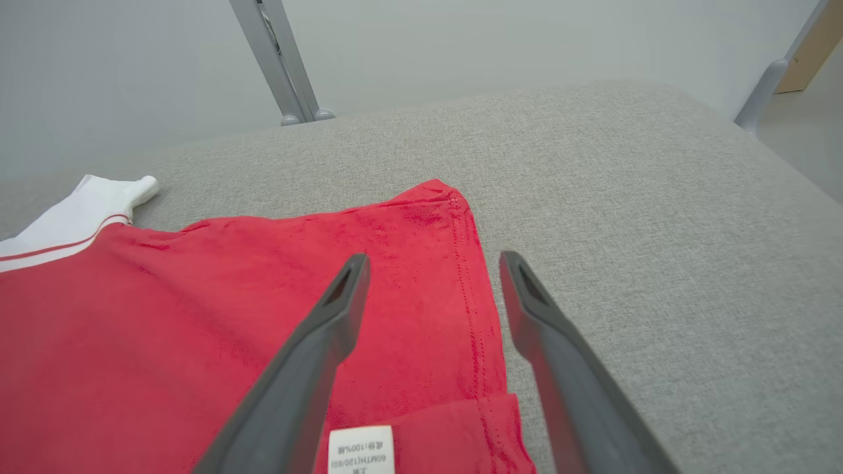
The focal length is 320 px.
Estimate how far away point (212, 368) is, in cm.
17.0
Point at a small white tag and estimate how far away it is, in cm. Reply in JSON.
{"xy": [361, 455], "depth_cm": 12.8}
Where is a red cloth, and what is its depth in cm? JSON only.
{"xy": [147, 323], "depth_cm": 18.7}
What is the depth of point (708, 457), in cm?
13.9
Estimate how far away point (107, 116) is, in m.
0.607
